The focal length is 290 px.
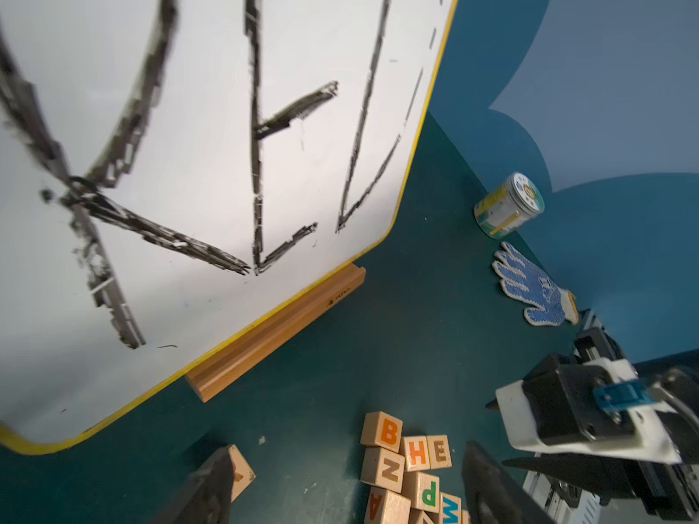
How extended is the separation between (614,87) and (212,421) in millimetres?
676

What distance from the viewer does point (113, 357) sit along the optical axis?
0.500 feet

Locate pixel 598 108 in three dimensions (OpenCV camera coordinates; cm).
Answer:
(39.5, -22.8, 48.2)

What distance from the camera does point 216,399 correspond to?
0.25m

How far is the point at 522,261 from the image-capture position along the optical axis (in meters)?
0.57

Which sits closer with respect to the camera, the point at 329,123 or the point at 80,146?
the point at 80,146

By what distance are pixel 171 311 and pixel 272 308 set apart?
0.08 metres

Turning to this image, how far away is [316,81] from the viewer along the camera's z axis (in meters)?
0.16

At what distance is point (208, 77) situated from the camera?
124mm

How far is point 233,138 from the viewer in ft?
0.47

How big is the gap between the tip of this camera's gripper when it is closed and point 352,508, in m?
0.23

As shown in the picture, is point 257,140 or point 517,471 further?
point 517,471

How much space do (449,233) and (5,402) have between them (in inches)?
19.86

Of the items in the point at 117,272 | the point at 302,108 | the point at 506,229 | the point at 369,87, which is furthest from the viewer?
the point at 506,229

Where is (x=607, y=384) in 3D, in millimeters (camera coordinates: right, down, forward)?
(126, 56, 142)

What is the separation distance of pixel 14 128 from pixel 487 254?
56.2cm

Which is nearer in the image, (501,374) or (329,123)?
(329,123)

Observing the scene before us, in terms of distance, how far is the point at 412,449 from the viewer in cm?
29.0

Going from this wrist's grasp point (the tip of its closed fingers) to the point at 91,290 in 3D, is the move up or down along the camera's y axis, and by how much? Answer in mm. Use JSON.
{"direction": "up", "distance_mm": 43}

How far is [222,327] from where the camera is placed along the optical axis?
204 millimetres

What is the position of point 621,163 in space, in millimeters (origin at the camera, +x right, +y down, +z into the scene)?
(446, -150, 494)

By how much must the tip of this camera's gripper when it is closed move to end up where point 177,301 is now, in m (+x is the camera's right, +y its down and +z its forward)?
(-0.098, -0.034, 0.073)

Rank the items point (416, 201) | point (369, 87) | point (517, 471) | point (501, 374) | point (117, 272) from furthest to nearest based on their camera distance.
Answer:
1. point (416, 201)
2. point (501, 374)
3. point (517, 471)
4. point (369, 87)
5. point (117, 272)

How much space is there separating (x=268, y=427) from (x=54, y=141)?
9.46 inches

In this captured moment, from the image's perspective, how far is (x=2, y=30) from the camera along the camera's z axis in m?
0.08

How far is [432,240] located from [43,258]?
44.1 centimetres

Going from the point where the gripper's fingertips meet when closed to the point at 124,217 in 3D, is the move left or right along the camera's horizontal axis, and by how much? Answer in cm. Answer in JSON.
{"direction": "left", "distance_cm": 9.5}
